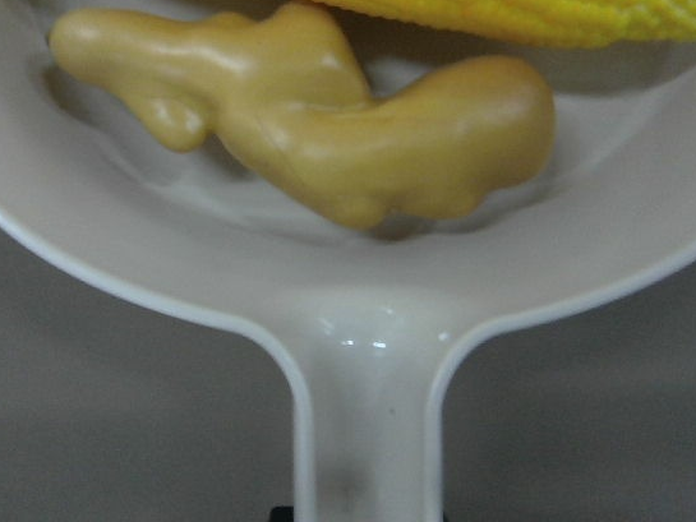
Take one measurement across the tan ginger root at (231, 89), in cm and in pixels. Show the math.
Real span ≈ 13.6 cm
Opposite edges: (50, 42), (539, 171)
Apparent span = √((539 - 50)² + (171 - 42)²) = 506 px
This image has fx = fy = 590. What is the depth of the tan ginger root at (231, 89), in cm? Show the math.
Distance = focal length × real span / apparent span = 590 × 13.6 / 506 = 15.9 cm
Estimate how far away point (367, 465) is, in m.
0.147
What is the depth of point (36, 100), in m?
0.173
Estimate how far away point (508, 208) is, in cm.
17.7
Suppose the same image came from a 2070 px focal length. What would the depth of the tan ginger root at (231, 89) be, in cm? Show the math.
Distance = focal length × real span / apparent span = 2070 × 13.6 / 506 = 55.6 cm
